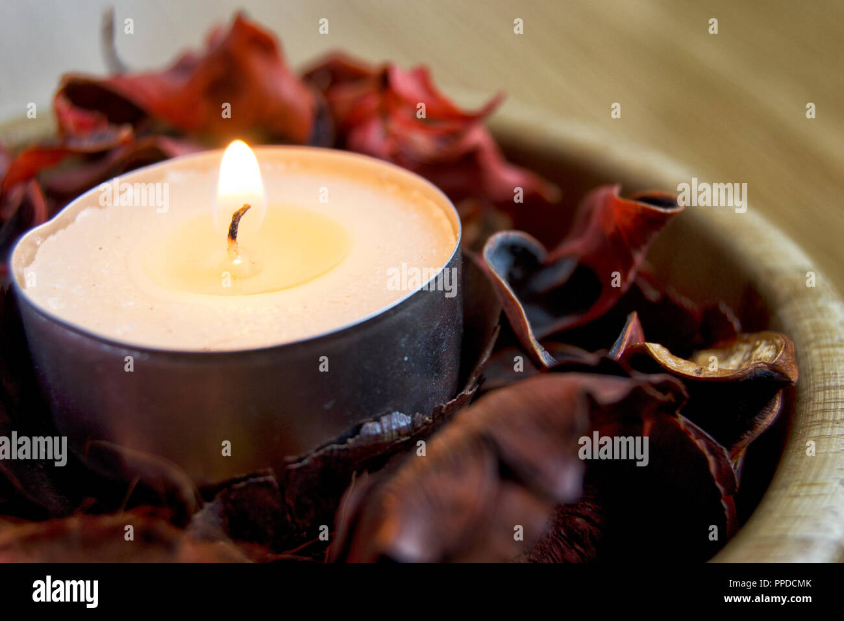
- Give me the range from the camera to the red dried petal @ x=202, y=93. Report lengths in mm. No need to be exact.
= 144
- Let me know the depth of the lit candle @ x=245, y=305. Report lengths in mm. No need to be exact.
= 104
- Quick check: how far is the surface at x=55, y=363 from the candle flame @ x=239, y=190, in mm? No need to be exact.
= 24
- In this picture, how far from the camera is the dried leaf @ x=486, y=472, in mm? No need to be exact.
= 90
- Not the pixel distance, the real one: how far is the surface at x=668, y=519 from the dark metal cup @ x=241, y=382, in mm? No need to be exact.
= 39
- Depth reading at the candle flame, in mm? No need to be exact.
= 113
